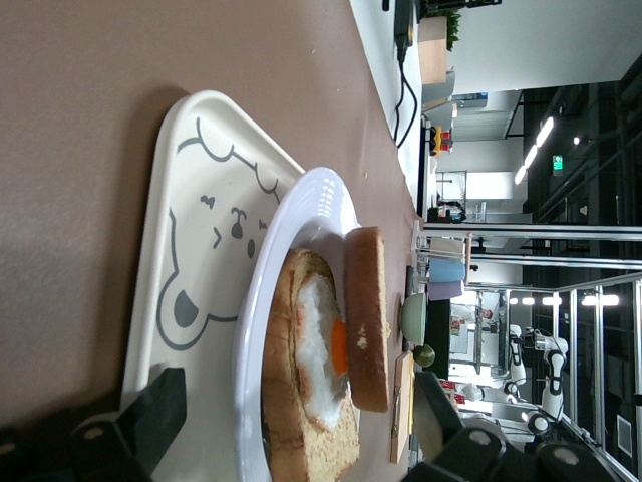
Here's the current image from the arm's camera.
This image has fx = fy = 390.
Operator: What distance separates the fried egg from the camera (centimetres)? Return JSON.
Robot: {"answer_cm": 20.7}
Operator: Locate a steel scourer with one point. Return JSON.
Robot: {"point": null}
